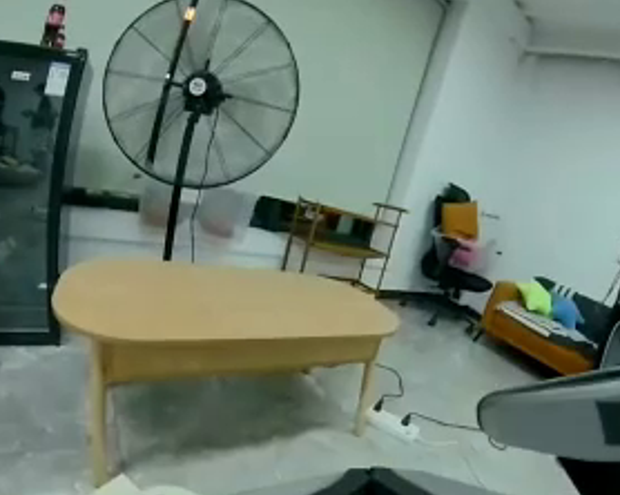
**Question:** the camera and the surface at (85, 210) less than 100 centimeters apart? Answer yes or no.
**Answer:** No.

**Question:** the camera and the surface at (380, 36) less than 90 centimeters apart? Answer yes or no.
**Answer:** No.

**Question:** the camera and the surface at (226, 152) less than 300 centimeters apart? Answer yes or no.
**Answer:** Yes.

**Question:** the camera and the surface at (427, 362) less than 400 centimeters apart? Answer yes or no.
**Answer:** Yes.

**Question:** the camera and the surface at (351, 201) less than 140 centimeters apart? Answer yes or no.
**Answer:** No.

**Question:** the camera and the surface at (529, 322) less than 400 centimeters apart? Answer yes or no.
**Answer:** Yes.

